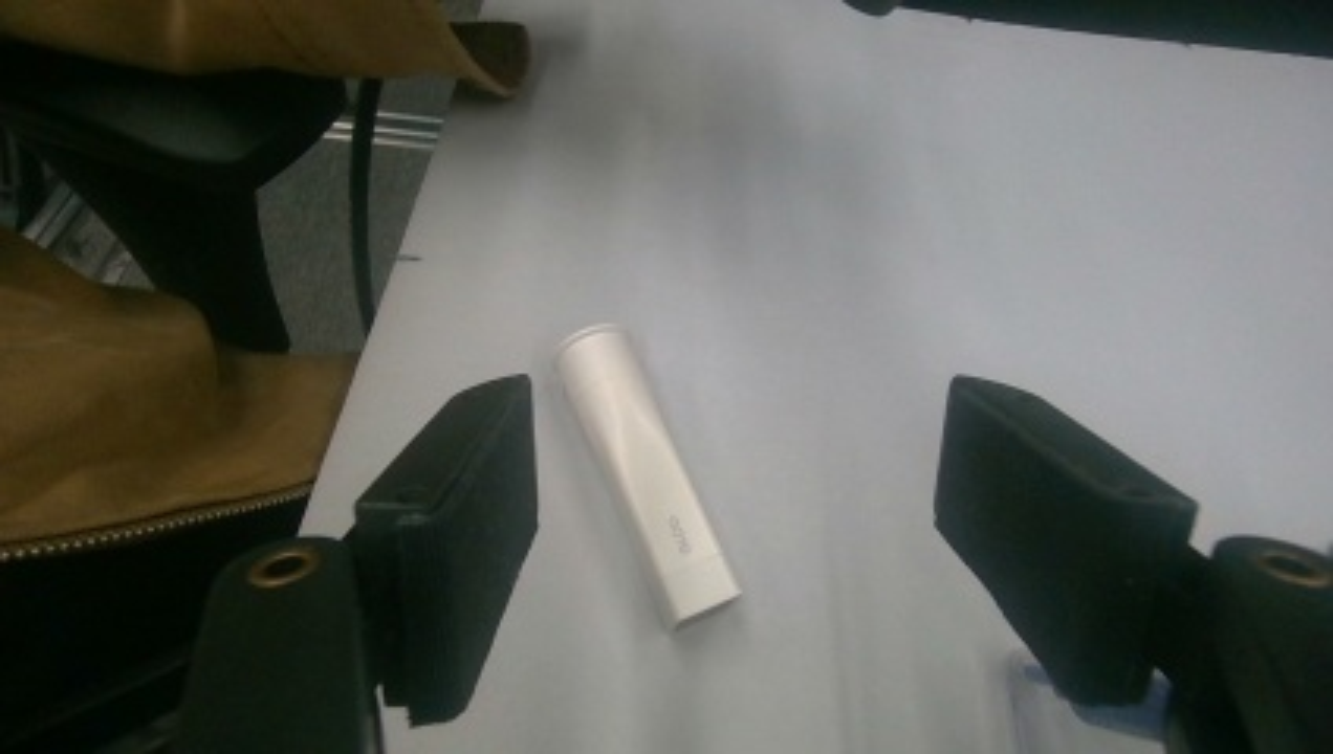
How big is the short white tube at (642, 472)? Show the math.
Physical span ≈ 8.8 cm
Endpoints: (580, 330), (705, 612)
Apparent span = √((705 - 580)² + (612 - 330)²) = 308 px
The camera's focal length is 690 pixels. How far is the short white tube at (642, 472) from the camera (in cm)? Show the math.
Depth = focal length × physical span / apparent span = 690 × 8.8 / 308 = 19.7 cm
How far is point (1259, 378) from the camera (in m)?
0.26
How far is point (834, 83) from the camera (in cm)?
32.8
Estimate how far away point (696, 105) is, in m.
0.31
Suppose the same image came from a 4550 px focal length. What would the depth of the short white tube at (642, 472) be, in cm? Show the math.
Depth = focal length × physical span / apparent span = 4550 × 8.8 / 308 = 130.0 cm
